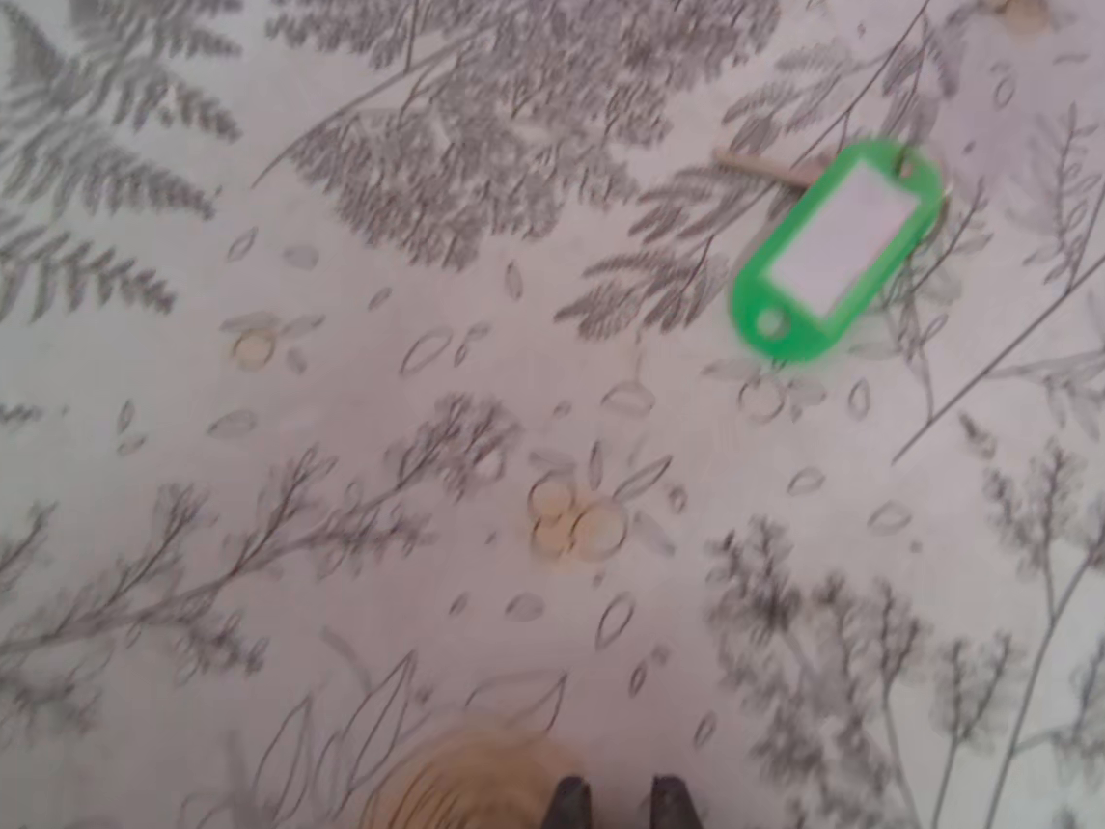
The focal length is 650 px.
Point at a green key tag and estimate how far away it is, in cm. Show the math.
Pixel: (808, 282)
Endpoints: (753, 346), (918, 154)
Apparent size = sqrt((918 - 753)^2 + (346 - 154)^2) = 253 px
Real size ≈ 5.0 cm
Depth = focal length * real size / apparent size = 650 * 5.0 / 253 = 12.8 cm
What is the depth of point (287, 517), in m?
0.11
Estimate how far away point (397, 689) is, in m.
0.10
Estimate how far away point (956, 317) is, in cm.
12.3
